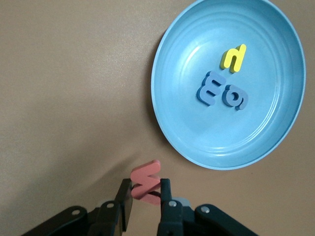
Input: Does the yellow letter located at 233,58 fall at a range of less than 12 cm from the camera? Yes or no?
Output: No.
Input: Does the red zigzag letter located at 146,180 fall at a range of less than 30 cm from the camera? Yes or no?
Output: Yes.
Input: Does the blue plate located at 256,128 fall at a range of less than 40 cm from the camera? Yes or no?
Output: Yes.
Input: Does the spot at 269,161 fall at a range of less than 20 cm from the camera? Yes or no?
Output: No.
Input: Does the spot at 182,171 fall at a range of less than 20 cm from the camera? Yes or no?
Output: No.
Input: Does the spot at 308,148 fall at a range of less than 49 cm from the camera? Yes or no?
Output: Yes.
